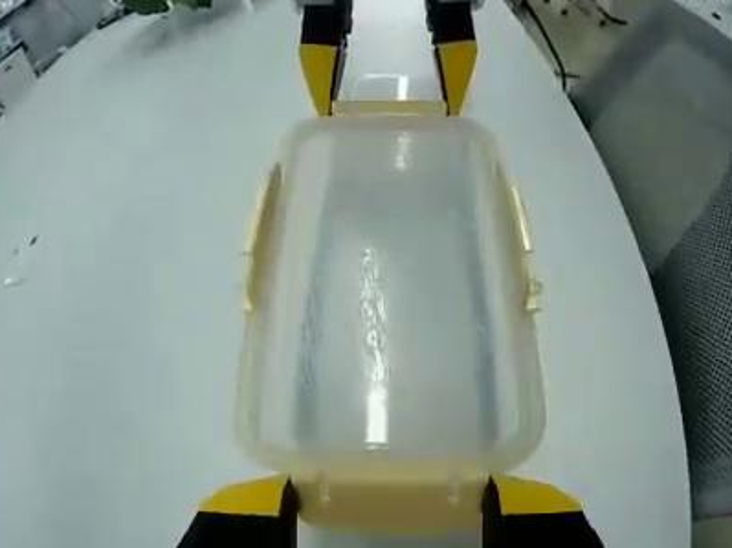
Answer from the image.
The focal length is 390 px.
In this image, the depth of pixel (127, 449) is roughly 20.3 cm.
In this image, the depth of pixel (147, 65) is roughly 51.6 cm.
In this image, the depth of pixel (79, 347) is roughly 24.6 cm.
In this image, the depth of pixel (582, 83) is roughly 35.1 cm.
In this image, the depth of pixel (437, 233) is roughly 19.9 cm.
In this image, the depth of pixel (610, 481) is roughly 16.9 cm.
